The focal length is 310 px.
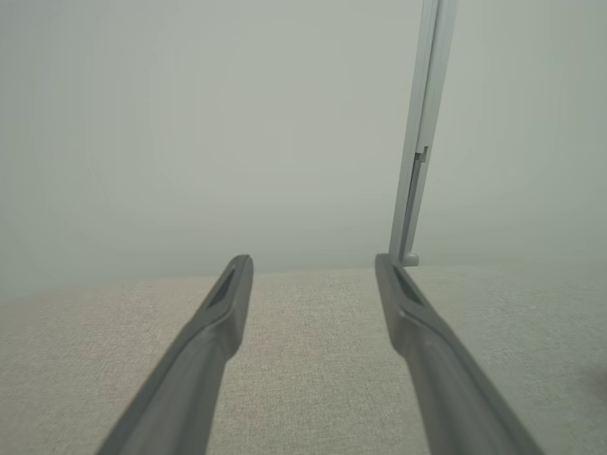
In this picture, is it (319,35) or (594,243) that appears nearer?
(319,35)

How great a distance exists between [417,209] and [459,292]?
1.273 ft

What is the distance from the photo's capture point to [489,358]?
0.267m

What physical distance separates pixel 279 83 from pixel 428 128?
331 millimetres

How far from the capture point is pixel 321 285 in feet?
1.297

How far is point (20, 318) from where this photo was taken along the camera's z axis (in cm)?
34.6

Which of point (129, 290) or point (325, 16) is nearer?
point (129, 290)

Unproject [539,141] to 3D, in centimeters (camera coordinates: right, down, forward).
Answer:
(55.9, -20.6, 69.7)

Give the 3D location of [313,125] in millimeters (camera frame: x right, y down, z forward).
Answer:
(20, -208, 636)

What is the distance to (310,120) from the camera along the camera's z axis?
2.074ft

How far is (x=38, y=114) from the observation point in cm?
57.5

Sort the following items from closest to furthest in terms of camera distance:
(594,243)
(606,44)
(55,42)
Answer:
(55,42) < (606,44) < (594,243)

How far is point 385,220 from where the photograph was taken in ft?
2.390

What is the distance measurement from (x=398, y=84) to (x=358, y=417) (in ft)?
2.014

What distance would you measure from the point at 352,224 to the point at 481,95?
1.303ft

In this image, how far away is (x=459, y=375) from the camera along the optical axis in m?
0.060

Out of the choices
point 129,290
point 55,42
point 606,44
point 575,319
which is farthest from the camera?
point 606,44

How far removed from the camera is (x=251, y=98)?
1.993 ft

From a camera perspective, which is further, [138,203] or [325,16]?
[138,203]

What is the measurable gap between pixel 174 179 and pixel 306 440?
57.1cm

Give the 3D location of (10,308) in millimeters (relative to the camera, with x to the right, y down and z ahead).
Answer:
(-351, 96, 367)

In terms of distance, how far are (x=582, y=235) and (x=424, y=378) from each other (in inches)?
41.78

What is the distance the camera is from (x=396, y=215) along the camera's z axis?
0.729m
